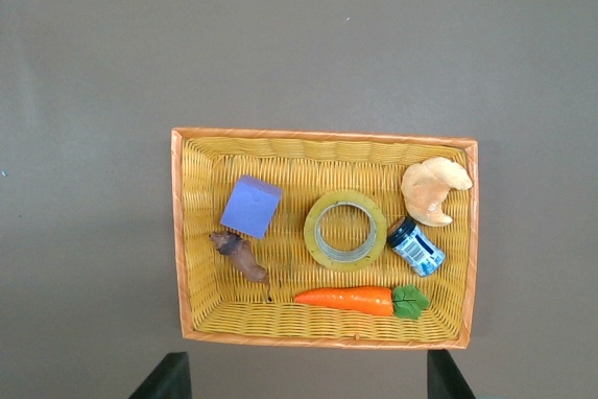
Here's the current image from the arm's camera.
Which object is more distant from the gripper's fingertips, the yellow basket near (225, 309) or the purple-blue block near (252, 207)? The yellow basket.
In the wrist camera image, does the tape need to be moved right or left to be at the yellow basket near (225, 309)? Left.
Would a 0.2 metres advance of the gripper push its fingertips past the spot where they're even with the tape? Nope.
